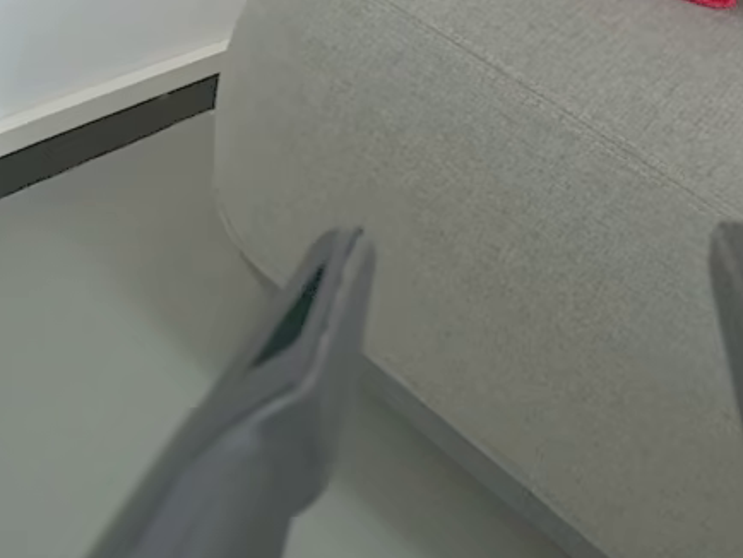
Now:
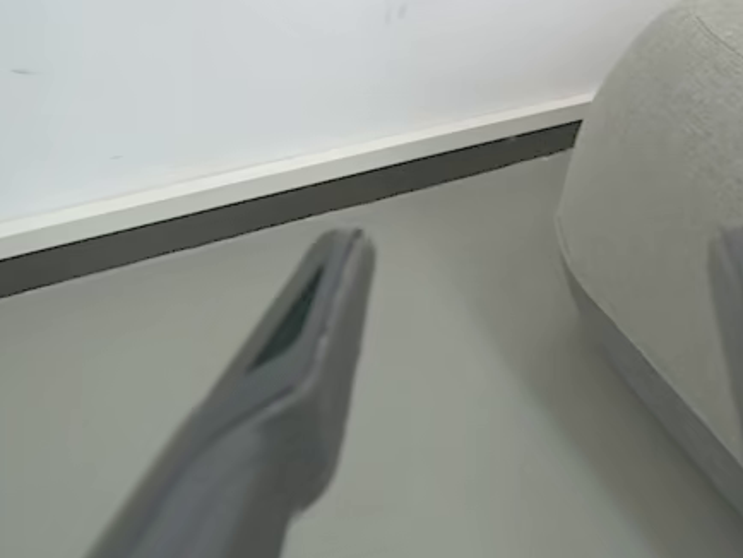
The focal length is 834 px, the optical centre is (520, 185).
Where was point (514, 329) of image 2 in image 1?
[197, 317]
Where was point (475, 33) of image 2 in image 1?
out of view
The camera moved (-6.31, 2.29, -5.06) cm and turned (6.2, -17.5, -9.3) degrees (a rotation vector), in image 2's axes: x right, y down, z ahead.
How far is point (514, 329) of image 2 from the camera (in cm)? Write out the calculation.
Match in image 1: (197, 317)
Lens distortion: small
With the camera's turn undone = (197, 317) rotated by (-6.2, 17.5, 9.3) degrees = (439, 367)
Shift in x = 439 - 514 = -75 px
Pixels from centre = 439 - 520 = -81 px
Depth = (focal length × move right - pixels from centre × move ahead) / shift = (834 × (-6.31) - (-81) × (-5.06)) / (-75) = (-5262.54 - 409.86) / (-75) = -5672.4 / (-75) = 75.6 cm
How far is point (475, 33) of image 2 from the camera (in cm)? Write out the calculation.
Match in image 1: out of view, so can't triangulate
Depth by eye ≈ 78.7 cm
